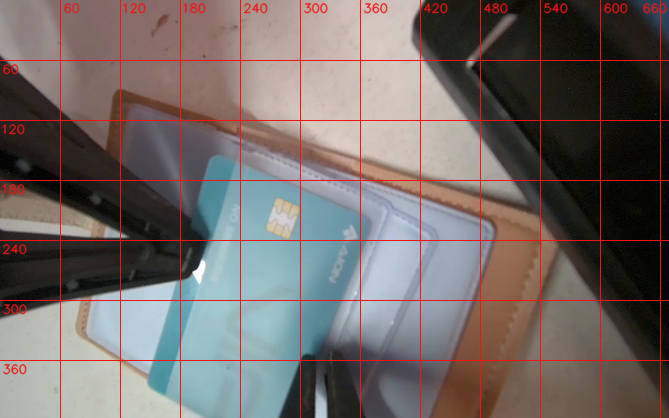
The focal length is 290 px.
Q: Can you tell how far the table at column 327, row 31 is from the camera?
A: Approximately 0.097 m.
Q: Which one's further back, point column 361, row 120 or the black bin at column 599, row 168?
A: Point column 361, row 120 is deeper.
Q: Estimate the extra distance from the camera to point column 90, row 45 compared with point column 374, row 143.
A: That's about 0.032 m.
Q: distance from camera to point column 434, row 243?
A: Looks like 0.088 m.
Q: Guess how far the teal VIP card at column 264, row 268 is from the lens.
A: I'd say 0.096 m.
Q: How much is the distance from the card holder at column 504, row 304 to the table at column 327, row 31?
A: My estimate is 0.096 m.
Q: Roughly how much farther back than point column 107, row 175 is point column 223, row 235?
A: Close to 0.020 m.
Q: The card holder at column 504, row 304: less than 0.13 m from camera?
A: Yes
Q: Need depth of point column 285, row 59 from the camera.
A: It's about 0.102 m away.
